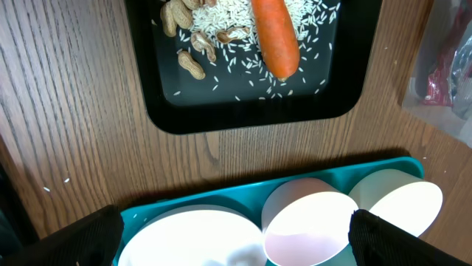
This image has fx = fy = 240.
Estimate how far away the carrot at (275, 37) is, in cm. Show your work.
Real span ≈ 2.8 cm
Edges: (260, 41), (294, 34)
Span in pixels = √((294 − 260)² + (41 − 34)²) = 35 px
Distance = focal length × real span ÷ span in pixels = 240 × 2.8 ÷ 35 = 19.2 cm
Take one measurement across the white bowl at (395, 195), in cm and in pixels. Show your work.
Real span ≈ 10.8 cm
Edges: (363, 179), (436, 215)
Span in pixels = √((436 − 363)² + (215 − 179)²) = 81 px
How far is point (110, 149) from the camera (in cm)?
23.4
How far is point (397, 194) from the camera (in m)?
0.277
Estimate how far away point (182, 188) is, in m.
0.272
